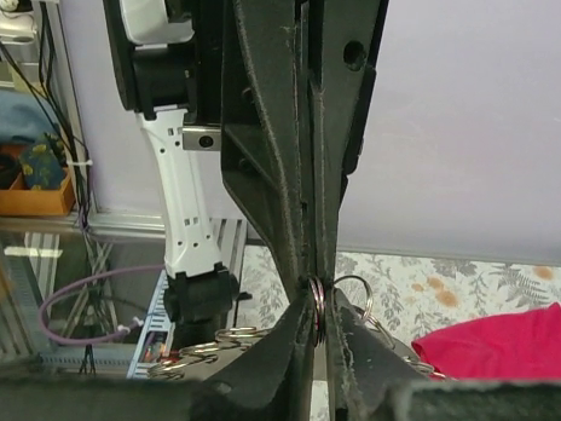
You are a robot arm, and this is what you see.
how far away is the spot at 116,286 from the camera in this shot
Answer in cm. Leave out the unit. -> 78.0
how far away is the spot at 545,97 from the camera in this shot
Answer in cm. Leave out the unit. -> 77.7
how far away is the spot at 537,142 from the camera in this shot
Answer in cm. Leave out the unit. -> 82.3
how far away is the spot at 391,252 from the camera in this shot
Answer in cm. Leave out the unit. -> 91.3
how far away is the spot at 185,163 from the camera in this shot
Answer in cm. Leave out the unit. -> 55.2
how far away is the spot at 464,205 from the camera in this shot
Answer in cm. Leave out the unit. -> 90.3
